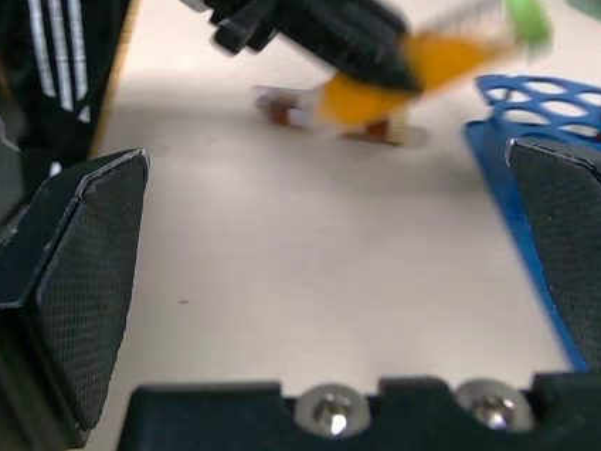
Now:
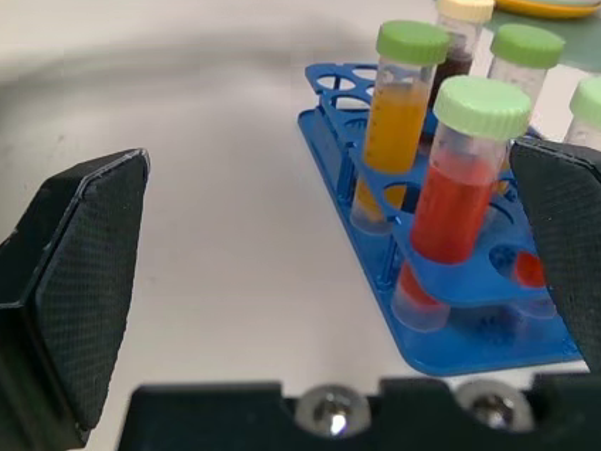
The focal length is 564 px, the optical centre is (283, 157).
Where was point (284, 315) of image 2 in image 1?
[442, 329]
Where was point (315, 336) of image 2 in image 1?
[476, 354]
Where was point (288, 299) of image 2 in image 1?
[445, 314]
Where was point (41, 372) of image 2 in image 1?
on the gripper
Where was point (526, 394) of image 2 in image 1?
on the gripper
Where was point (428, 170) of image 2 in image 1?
out of view
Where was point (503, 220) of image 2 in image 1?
out of view
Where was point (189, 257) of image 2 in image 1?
[342, 264]
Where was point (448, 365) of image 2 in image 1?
out of view
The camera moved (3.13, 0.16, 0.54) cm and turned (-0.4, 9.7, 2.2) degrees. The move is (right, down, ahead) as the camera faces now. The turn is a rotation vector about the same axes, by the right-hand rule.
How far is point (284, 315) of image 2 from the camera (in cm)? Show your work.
Same point in image 1: (442, 329)
Lens distortion: small
Without the rotation = (442, 329) rotated by (0.4, -9.7, -2.2) degrees = (349, 315)
Parallax in x = 349 - 284 = 65 px
Pixels from centre = 349 - 283 = 66 px
Depth = (focal length * move right - pixels from centre * move ahead) / parallax = (564 * 3.13 - 66 * 0.54) / 65 = (1765.32 - 35.64) / 65 = 1729.68 / 65 = 26.6 cm
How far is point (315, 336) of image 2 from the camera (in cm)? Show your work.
Same point in image 1: (476, 354)
Lens distortion: small
Without the rotation = (476, 354) rotated by (0.4, -9.7, -2.2) degrees = (381, 336)
Parallax in x = 381 - 315 = 66 px
Pixels from centre = 381 - 283 = 98 px
Depth = (focal length * move right - pixels from centre * move ahead) / parallax = (564 * 3.13 - 98 * 0.54) / 66 = (1765.32 - 52.92) / 66 = 1712.4 / 66 = 25.9 cm
